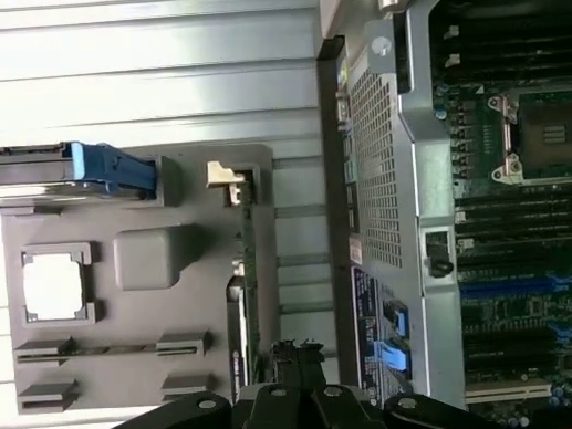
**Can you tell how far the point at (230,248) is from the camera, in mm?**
350 mm

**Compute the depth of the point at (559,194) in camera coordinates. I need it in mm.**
348 mm

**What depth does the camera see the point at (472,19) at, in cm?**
34.2 cm

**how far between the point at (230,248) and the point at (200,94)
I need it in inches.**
5.0 in

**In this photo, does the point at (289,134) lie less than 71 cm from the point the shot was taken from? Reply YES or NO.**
YES

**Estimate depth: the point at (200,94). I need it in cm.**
35.3 cm

